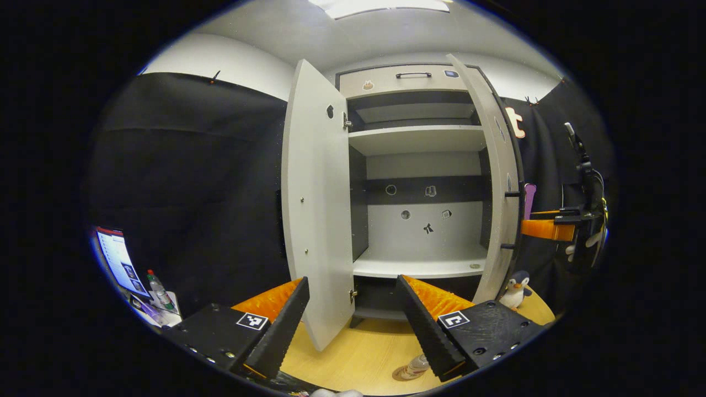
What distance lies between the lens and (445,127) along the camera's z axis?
1.246 ft

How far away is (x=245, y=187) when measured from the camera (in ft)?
2.573

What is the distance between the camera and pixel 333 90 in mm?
370

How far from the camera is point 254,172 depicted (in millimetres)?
824

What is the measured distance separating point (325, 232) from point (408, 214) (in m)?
0.429

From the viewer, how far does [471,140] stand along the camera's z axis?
44.7 centimetres

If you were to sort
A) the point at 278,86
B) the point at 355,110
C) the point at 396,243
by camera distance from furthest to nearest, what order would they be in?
the point at 278,86, the point at 396,243, the point at 355,110

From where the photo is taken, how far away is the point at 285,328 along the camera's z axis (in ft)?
0.248

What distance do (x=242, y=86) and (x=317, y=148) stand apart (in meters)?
0.914

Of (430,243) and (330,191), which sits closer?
(330,191)

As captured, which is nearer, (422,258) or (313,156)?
(313,156)

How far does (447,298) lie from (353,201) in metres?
0.457

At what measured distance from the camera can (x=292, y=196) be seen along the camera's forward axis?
246mm

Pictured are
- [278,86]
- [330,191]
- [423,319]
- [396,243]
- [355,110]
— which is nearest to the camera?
[423,319]

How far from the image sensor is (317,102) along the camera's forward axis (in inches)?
12.02

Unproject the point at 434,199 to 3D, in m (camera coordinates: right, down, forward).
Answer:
(0.299, -0.011, 0.641)

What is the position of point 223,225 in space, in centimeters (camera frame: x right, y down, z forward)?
(-63.4, 12.6, 67.1)

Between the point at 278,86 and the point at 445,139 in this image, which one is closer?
the point at 445,139

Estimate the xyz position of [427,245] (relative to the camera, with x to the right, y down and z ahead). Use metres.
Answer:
(0.288, 0.199, 0.667)

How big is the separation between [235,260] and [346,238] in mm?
686

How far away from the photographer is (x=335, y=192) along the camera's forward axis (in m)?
0.383

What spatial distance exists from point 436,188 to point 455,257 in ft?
0.976

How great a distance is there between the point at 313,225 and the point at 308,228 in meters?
0.018
